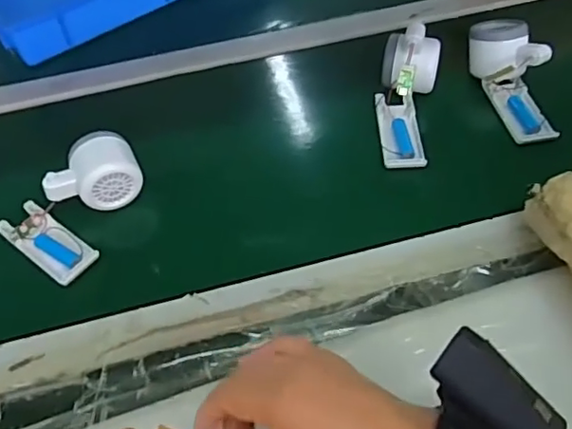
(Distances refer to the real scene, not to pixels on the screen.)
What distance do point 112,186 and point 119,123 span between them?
153 mm

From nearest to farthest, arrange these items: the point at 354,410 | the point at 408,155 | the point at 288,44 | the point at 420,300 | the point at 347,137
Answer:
1. the point at 354,410
2. the point at 420,300
3. the point at 408,155
4. the point at 347,137
5. the point at 288,44

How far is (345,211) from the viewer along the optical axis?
57.6 centimetres

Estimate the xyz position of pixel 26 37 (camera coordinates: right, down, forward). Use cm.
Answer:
(-31.6, -21.5, 67.9)

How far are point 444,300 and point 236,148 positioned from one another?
0.289 m

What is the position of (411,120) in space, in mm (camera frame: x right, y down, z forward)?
(130, -98, 586)

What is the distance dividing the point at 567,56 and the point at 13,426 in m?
0.913

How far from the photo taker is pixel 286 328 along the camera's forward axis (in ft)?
1.465

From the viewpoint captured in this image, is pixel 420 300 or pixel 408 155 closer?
pixel 420 300

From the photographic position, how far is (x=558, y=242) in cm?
43.5

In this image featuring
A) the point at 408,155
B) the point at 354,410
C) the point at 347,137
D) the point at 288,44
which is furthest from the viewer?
the point at 288,44

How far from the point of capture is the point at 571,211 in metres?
0.417

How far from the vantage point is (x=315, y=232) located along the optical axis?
562 mm

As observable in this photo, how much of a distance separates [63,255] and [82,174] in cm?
7.5

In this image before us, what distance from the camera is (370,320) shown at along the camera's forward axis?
44.7cm

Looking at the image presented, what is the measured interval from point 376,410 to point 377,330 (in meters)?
0.120

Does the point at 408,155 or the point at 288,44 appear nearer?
the point at 408,155

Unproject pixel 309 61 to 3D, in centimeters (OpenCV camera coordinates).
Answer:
(2.8, -18.2, 66.6)

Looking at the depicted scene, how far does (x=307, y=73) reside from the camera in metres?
0.660

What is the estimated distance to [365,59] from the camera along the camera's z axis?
657 mm

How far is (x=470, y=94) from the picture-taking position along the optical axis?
645mm

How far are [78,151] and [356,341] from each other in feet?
0.990
